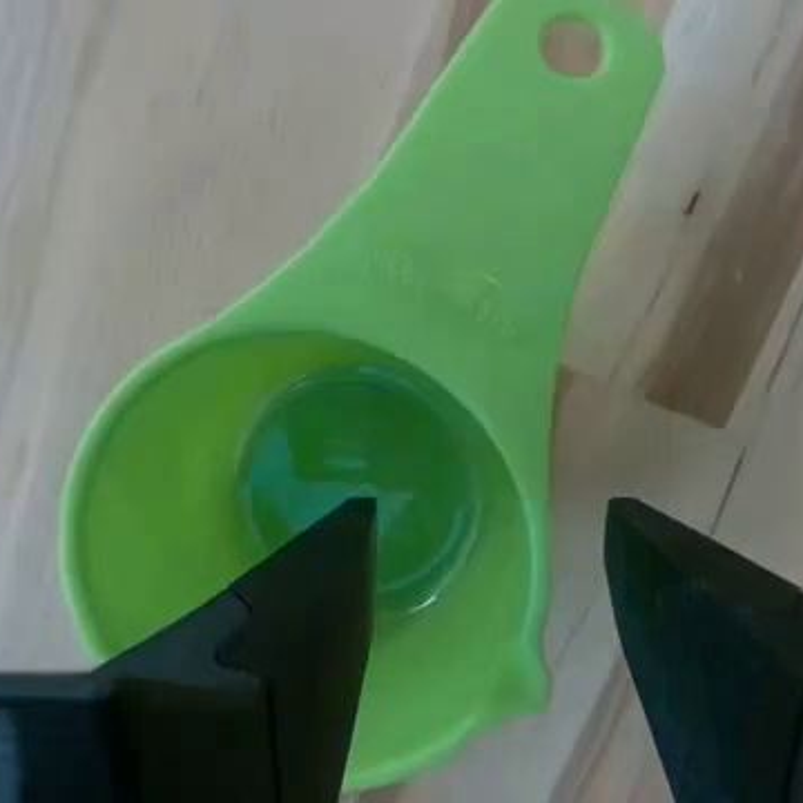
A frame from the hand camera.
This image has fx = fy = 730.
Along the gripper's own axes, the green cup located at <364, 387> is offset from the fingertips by 3 cm left, 1 cm up and 5 cm forward.
